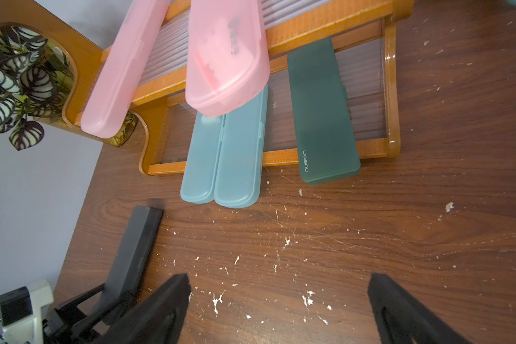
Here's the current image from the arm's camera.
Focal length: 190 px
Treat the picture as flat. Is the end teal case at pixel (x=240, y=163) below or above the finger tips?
above

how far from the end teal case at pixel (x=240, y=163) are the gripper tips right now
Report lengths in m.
0.219

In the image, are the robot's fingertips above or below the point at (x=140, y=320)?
above

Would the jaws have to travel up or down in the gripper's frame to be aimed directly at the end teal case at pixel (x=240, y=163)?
down

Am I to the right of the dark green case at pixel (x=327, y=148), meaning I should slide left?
no

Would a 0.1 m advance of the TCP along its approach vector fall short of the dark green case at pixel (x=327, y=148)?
yes

